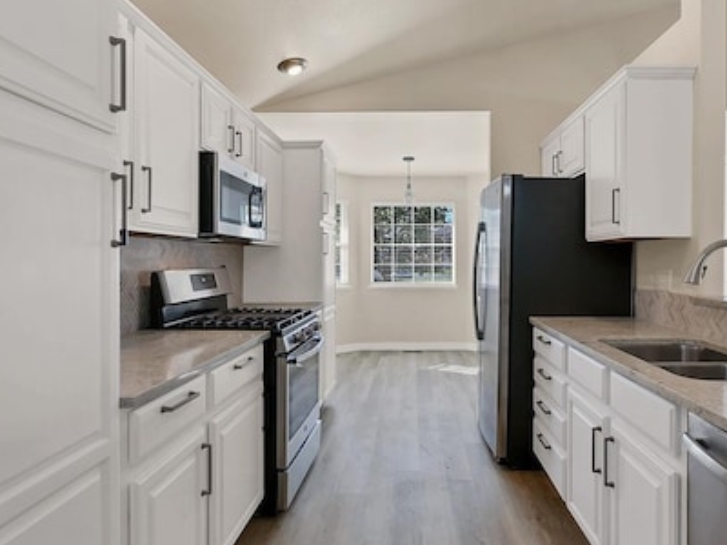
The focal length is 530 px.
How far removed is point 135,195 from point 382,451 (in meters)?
2.18

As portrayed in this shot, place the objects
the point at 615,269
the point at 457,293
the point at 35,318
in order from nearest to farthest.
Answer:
1. the point at 35,318
2. the point at 615,269
3. the point at 457,293

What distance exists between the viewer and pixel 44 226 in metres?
1.08

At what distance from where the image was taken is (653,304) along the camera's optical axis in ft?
9.13

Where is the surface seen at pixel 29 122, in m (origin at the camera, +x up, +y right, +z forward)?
(0.28, -0.60, 1.04)

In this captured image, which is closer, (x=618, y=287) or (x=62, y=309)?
(x=62, y=309)

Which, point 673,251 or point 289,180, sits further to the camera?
point 289,180

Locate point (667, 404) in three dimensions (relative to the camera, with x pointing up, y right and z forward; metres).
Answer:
(-0.36, 0.83, 1.39)

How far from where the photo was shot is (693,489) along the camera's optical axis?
1.26 m

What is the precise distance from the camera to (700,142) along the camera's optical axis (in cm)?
246

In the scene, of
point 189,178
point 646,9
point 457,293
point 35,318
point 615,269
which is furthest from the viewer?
point 457,293

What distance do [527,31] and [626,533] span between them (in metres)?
3.61

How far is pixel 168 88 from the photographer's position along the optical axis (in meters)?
2.23

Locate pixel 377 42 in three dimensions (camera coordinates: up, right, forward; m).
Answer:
(1.59, 0.11, 3.67)

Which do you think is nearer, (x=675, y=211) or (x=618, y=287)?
(x=675, y=211)

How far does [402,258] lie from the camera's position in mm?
7454

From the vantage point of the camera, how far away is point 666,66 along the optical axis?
107 inches

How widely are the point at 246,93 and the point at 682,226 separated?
3.10 m

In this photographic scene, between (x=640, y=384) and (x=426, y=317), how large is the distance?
5.83 m

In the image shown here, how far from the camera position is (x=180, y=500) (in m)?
1.68

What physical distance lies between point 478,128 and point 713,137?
2.53m

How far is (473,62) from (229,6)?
2.23m

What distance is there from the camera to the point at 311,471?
3083 millimetres
